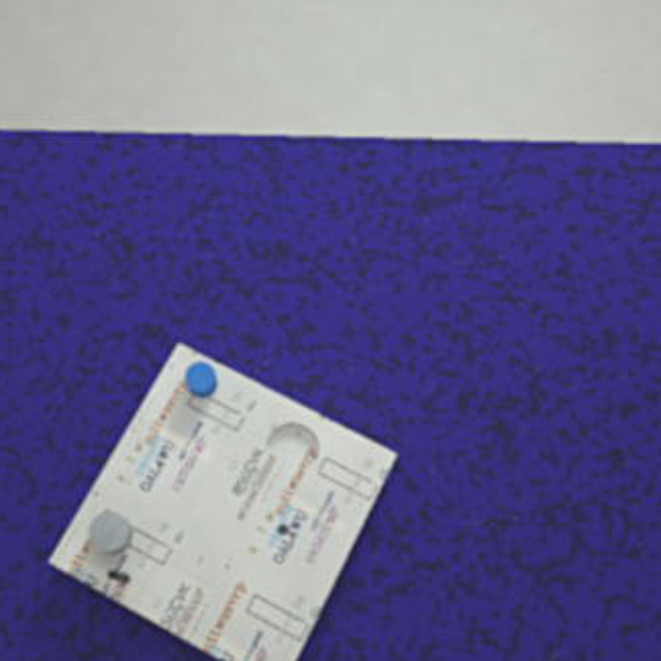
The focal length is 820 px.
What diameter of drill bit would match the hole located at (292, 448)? 4.2 centimetres
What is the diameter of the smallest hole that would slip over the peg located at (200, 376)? 2.4 centimetres
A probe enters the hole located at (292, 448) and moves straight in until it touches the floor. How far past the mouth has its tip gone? 0.8 centimetres
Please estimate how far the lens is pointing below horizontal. 70 degrees
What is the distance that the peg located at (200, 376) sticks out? 2.1 centimetres
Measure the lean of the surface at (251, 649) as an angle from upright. 90 degrees
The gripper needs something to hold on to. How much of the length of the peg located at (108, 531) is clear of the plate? 2.2 centimetres
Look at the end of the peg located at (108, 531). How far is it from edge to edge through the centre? 2.9 centimetres
